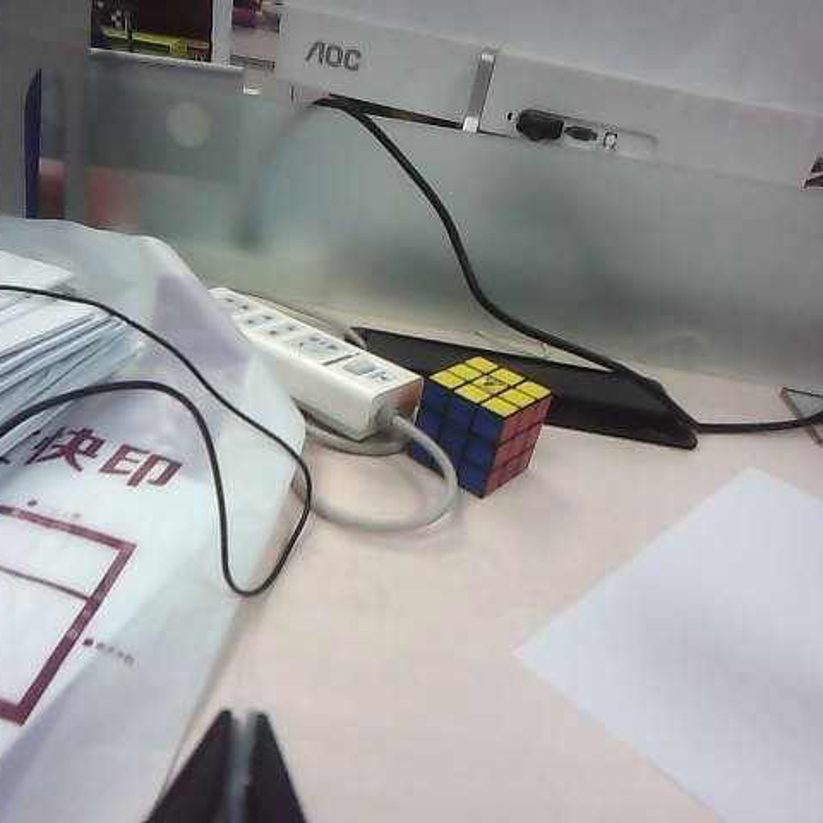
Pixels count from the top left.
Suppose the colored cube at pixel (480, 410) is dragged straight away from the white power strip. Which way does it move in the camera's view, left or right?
right
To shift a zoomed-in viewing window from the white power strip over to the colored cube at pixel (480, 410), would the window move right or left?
right
